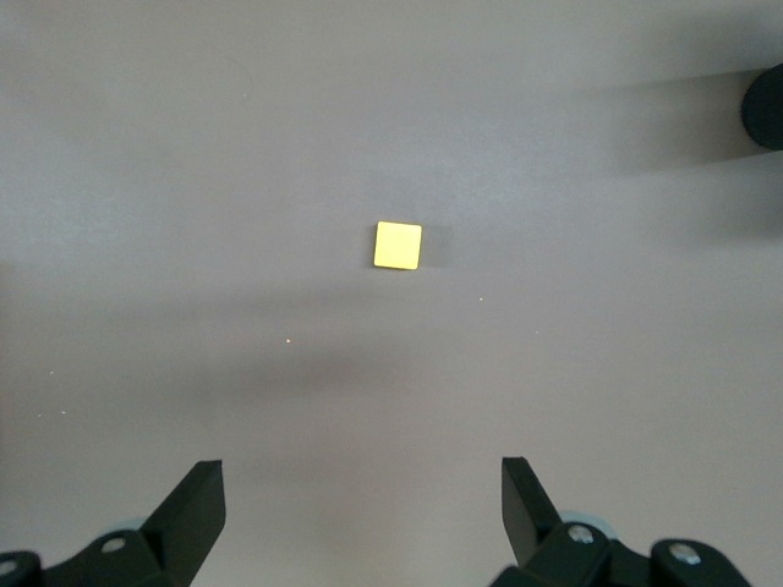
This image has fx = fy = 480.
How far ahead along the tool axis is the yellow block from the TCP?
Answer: approx. 0.381 m
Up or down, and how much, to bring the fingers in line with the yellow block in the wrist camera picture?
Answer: 0.074 m up
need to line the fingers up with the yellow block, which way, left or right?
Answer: right
